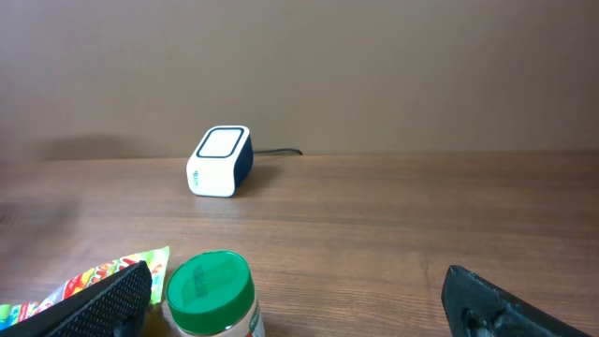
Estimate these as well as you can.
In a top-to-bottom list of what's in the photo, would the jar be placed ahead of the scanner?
no
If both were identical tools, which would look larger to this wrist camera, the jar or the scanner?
the jar
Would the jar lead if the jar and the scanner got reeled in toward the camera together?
yes
